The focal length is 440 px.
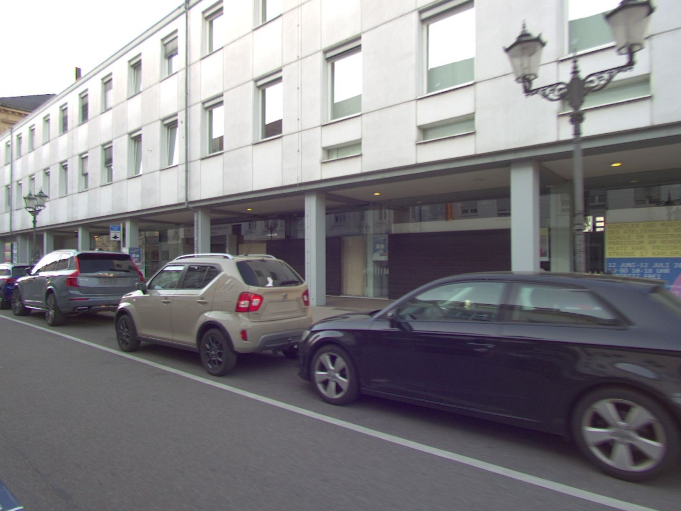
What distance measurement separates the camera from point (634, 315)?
10.5 feet

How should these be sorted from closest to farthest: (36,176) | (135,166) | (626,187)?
(626,187), (135,166), (36,176)

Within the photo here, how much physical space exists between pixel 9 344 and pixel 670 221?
1379 centimetres

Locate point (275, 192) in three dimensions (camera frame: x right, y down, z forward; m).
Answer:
(-2.12, -1.99, 14.29)

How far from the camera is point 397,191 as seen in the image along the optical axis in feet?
44.1

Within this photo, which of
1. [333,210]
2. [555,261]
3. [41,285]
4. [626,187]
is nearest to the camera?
[41,285]

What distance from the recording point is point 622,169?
10467mm

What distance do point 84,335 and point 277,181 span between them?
7190mm

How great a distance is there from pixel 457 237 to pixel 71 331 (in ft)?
34.0

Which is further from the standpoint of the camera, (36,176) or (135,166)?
(36,176)

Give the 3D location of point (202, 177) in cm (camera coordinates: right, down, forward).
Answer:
(-529, -292, 1678)

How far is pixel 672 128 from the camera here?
7.72 metres

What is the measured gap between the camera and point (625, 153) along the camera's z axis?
358 inches

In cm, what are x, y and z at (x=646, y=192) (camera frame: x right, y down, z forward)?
(932, -187, 1371)

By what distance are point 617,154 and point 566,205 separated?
279cm

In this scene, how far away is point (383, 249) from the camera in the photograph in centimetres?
1539

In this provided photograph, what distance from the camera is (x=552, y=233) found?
1192 centimetres

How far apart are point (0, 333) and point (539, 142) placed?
38.5 ft

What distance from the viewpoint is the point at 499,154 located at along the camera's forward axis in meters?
9.68

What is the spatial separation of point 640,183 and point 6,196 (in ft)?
139

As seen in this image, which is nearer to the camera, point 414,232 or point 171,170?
point 414,232

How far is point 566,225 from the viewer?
38.8 ft

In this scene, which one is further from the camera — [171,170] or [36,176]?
[36,176]
